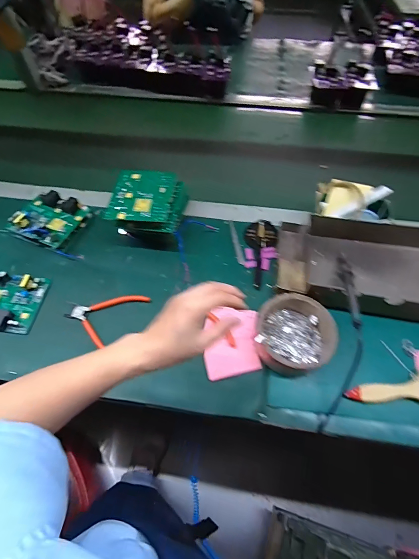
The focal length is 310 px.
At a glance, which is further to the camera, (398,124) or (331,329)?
(398,124)

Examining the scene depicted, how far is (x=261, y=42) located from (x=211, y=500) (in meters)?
1.611

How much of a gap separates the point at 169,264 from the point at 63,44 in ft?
2.899

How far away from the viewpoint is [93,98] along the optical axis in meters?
1.018

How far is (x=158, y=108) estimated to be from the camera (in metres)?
1.016

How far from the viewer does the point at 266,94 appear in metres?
0.940

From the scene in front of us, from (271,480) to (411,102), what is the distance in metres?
1.337

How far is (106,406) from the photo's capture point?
44.24 inches

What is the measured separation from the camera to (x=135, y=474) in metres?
0.923

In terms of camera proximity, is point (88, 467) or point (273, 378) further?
point (88, 467)

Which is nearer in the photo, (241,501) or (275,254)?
(275,254)

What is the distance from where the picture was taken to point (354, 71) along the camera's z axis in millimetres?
882

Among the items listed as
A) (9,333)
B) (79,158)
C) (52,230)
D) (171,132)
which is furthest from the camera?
(171,132)

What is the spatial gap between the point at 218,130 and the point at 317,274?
583 millimetres

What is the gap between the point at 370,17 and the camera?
1.450 m

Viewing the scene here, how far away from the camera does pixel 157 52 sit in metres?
0.947

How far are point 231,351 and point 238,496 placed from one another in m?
0.835

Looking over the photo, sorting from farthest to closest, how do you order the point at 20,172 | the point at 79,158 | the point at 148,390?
the point at 79,158 → the point at 20,172 → the point at 148,390

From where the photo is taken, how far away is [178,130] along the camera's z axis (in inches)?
40.25

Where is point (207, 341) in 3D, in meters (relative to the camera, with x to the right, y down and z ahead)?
(-0.002, 0.064, 0.317)

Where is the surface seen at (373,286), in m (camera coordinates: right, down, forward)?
(0.296, 0.013, 0.562)

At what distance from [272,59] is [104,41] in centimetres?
54.4

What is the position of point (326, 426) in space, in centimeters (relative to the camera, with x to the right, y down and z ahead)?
(17.1, 21.5, 45.4)
